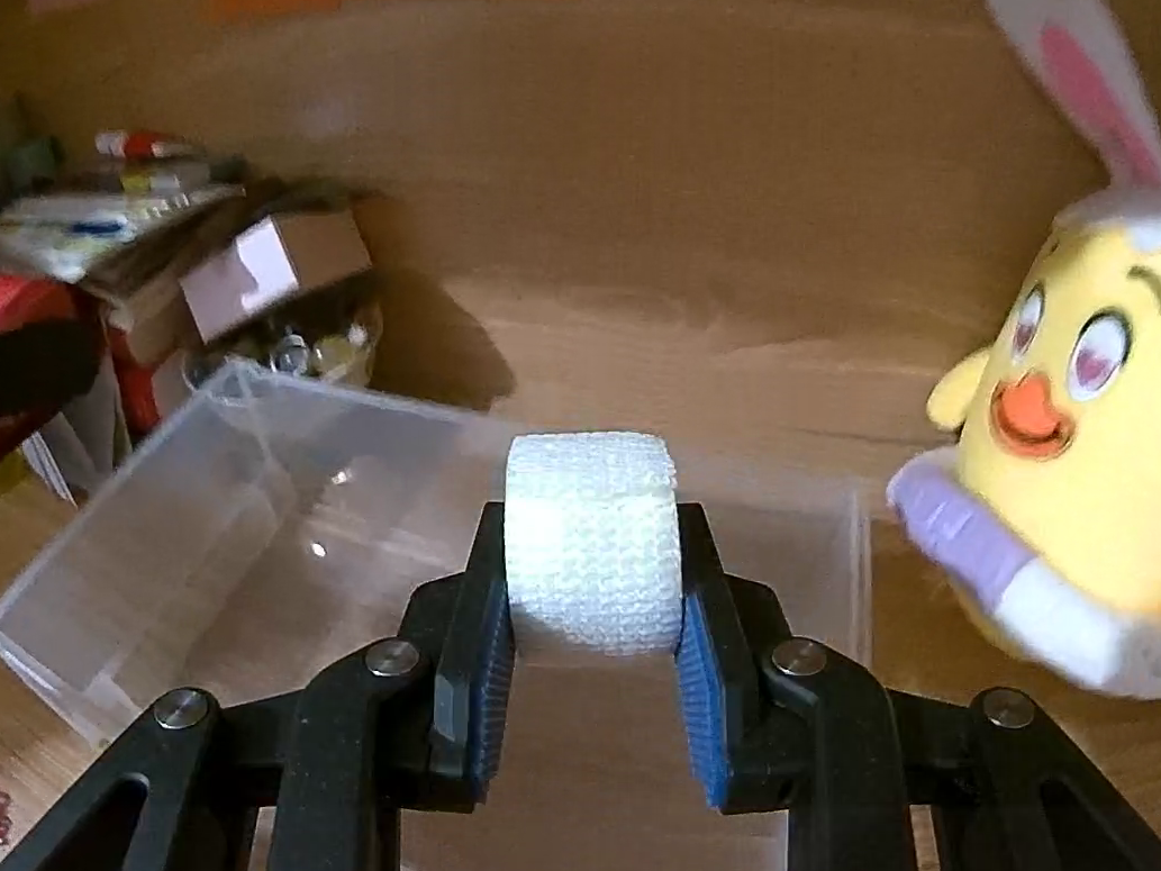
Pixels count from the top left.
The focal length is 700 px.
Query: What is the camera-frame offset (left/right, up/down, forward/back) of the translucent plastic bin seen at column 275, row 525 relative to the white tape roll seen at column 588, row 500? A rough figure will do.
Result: 144 millimeters to the left / 57 millimeters down / 194 millimeters forward.
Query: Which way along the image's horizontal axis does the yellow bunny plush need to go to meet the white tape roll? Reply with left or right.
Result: Left.
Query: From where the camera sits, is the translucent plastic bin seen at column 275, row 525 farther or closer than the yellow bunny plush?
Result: Farther.
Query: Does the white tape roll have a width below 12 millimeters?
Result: No.
